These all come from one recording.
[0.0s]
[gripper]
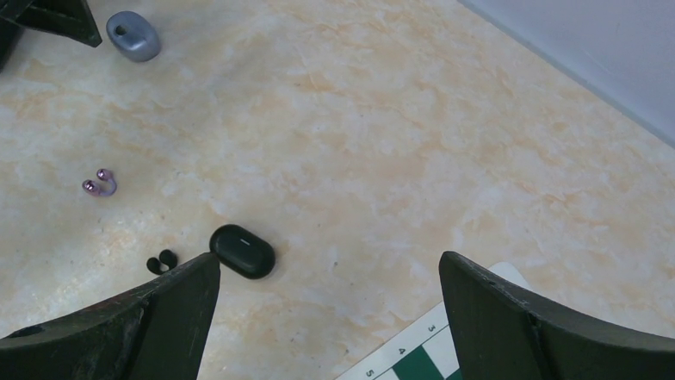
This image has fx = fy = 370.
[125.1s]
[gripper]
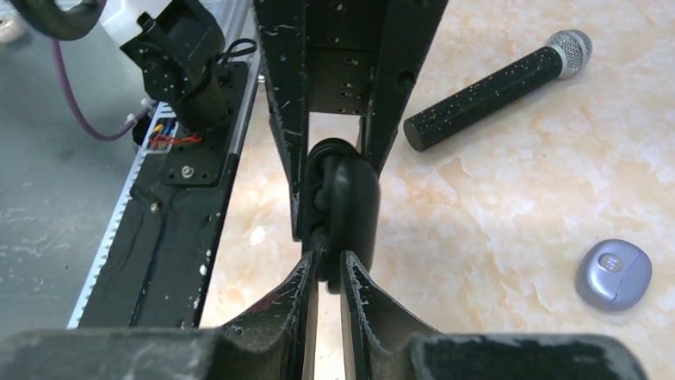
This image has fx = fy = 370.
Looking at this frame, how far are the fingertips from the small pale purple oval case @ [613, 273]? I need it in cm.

27.6

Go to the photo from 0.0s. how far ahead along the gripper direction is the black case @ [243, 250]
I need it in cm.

11.7

